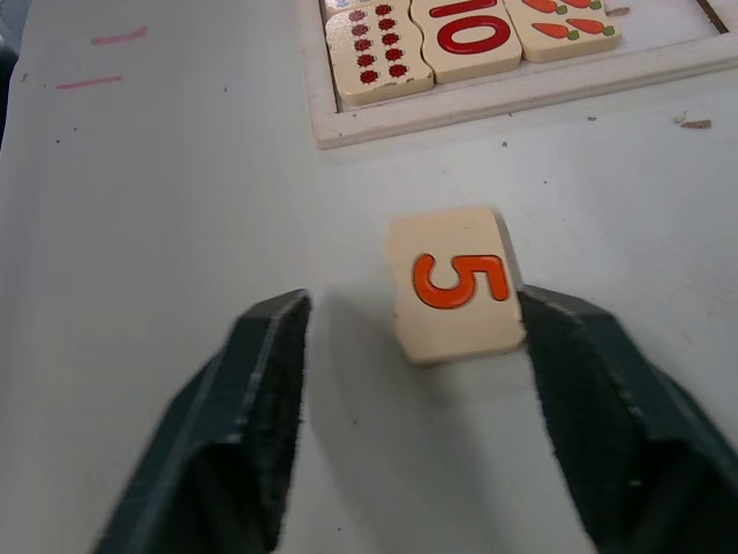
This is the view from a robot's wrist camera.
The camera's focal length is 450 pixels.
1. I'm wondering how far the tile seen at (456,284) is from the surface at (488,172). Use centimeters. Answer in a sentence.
The straight-line distance between the surface at (488,172) and the tile seen at (456,284) is 3.4 cm.
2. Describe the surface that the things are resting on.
They are resting on a plain, whitish flat surface with a few marks and specks on it.
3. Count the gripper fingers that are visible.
There are two gripper fingers visible.
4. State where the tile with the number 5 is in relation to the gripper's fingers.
The tile with the number 5 is between the two dark gripper fingers.
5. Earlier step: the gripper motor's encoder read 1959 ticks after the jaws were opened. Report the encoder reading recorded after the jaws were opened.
The encoder reading was 1959 ticks.
